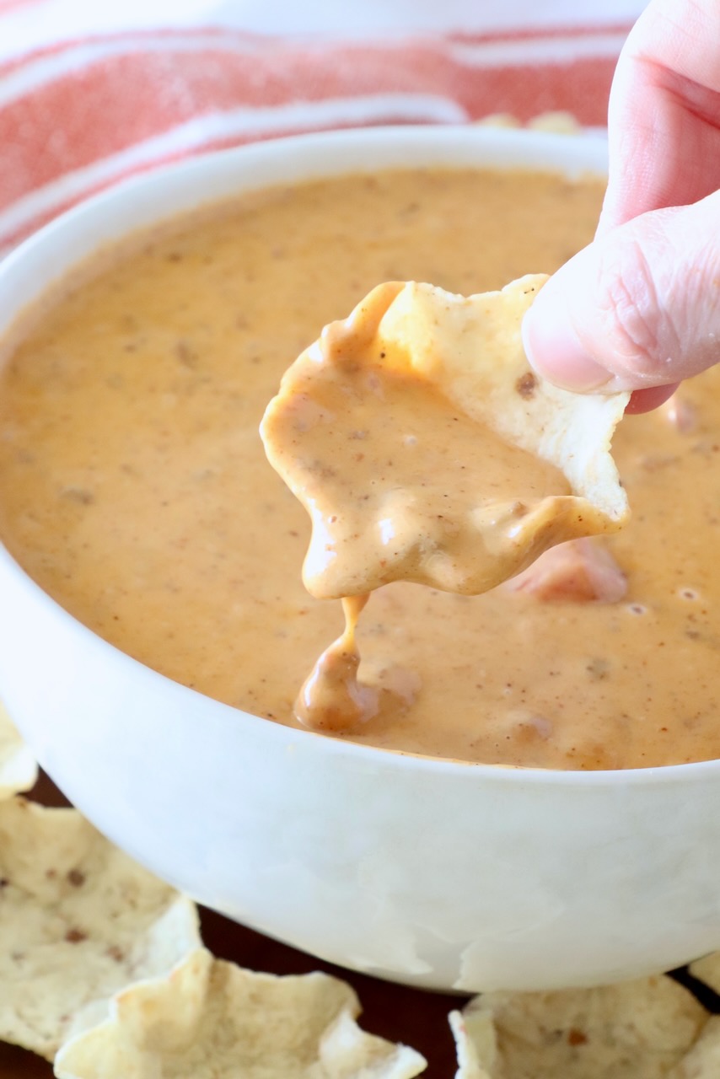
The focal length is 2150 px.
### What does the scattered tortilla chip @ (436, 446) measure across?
0.050 m

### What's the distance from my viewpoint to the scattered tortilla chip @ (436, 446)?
0.306 m

